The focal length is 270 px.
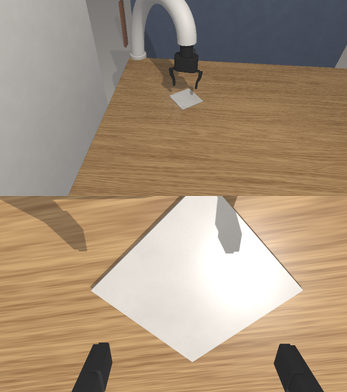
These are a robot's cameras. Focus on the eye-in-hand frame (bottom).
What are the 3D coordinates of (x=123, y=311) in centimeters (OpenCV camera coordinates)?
(-3.8, 1.3, 19.9)

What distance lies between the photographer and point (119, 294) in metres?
0.190

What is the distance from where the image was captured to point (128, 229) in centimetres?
16.6

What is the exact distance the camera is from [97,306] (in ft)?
0.656

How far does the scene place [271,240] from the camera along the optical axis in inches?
6.75

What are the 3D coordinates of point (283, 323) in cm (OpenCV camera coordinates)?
(8.8, 2.3, 21.2)

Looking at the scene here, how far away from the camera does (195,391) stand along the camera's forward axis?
0.260 metres

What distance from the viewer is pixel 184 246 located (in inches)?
6.69

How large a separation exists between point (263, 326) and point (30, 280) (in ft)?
0.583

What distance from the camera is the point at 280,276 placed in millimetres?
184

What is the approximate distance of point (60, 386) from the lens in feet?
0.834

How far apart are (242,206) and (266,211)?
15 millimetres

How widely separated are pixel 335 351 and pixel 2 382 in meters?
0.303

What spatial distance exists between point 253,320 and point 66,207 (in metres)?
0.152

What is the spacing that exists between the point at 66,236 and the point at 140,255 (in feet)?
0.157

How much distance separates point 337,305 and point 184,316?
0.116 meters

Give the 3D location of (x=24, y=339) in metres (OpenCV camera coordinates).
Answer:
(-0.123, 0.038, 0.219)

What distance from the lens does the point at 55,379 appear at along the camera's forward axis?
248 mm
